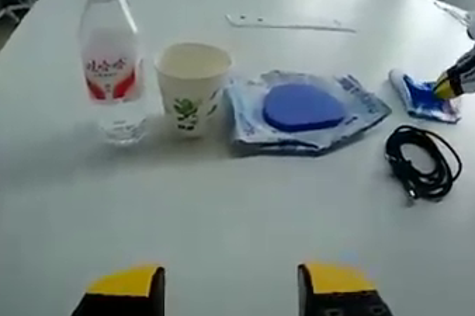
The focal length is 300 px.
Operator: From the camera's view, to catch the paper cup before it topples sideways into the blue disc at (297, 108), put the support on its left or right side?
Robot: right
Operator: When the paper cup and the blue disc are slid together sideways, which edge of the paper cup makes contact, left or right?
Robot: right
